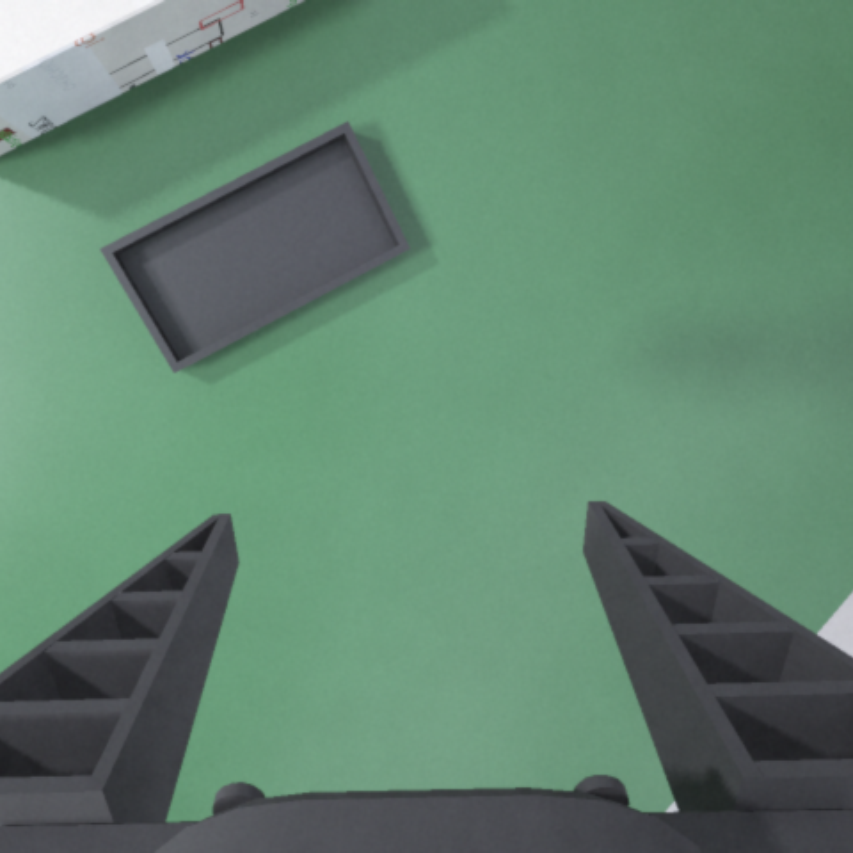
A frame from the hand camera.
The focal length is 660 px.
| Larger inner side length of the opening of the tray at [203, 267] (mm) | 95 mm |
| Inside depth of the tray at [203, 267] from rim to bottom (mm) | 9 mm |
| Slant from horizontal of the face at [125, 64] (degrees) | 90 degrees |
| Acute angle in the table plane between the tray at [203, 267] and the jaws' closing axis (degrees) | 25 degrees |
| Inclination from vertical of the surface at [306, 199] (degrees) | 90 degrees |
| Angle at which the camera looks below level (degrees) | 75 degrees |
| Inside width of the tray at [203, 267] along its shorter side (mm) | 44 mm |
